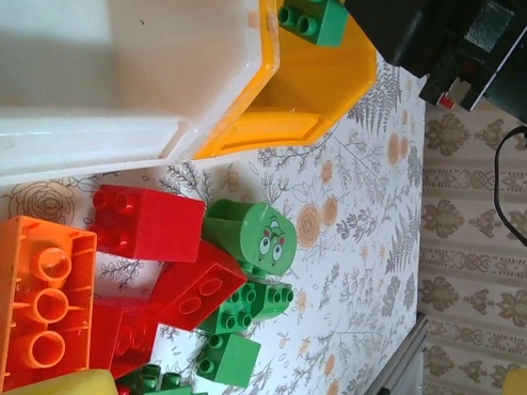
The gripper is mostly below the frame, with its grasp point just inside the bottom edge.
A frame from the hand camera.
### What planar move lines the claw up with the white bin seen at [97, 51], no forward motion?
10.0 centimetres left and 6.4 centimetres up, roughly.

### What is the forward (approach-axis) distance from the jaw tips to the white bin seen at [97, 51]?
Estimated 13.3 centimetres.

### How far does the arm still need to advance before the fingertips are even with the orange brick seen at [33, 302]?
Close to 5.4 centimetres.

